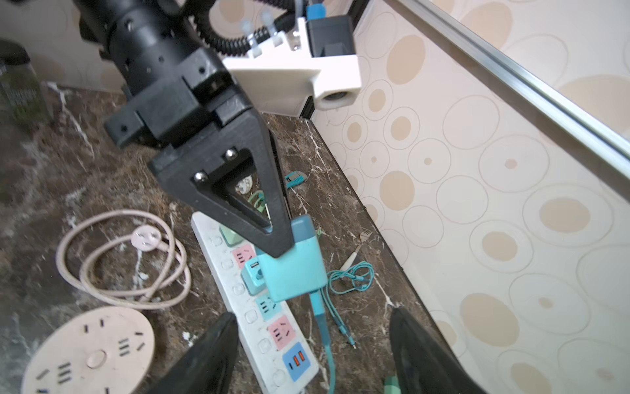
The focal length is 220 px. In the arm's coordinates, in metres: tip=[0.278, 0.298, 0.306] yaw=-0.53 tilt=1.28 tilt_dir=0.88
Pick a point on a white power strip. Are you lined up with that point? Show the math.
White power strip: at (283, 361)
Going straight down, the gripper lands at: (206, 390)
Gap right in the picture ≈ 0.089 m
Gap up in the picture ≈ 0.029 m
Picture right, in the arm's axes = (cos(yaw), sin(yaw)) = (cos(-0.53), sin(-0.53)) = (0.863, -0.506)
Picture up, in the arm's axes = (-sin(yaw), cos(yaw)) = (0.506, 0.863)
Move = gap right × picture right + gap up × picture up = 0.089 × (0.863, -0.506) + 0.029 × (0.506, 0.863) = (0.091, -0.020) m
Target = tip + move = (0.278, 0.298) + (0.091, -0.020) = (0.369, 0.278) m
Distance to move = √(0.091² + (-0.020)²) = 0.093 m
Lined up (within 0.02 m)? 0.093 ≥ 0.02, so no
